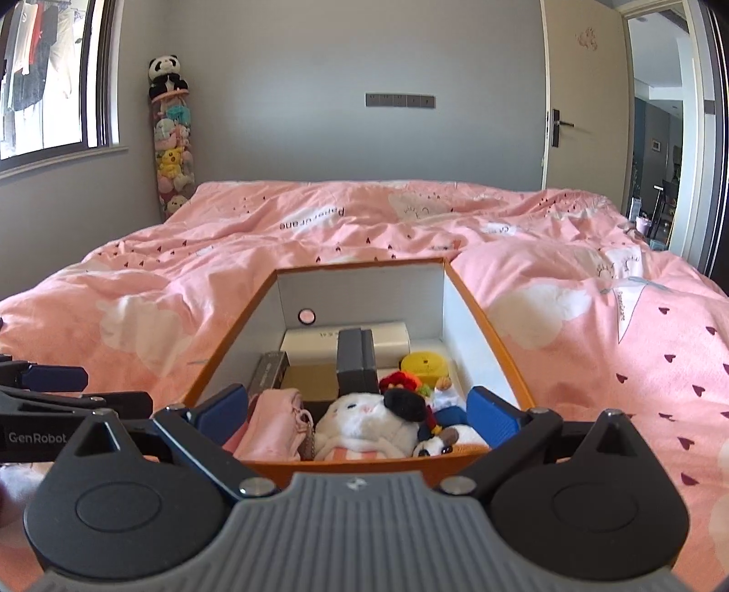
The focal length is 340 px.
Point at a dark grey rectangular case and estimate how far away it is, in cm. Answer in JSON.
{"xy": [358, 364], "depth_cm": 28.8}
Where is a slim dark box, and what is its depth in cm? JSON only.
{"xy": [269, 374], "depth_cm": 31.7}
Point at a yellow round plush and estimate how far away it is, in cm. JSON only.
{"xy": [424, 367], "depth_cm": 36.6}
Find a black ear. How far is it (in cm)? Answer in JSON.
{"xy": [405, 405], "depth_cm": 23.6}
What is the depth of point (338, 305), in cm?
43.2
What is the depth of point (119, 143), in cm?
147.7
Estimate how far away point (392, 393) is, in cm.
24.4
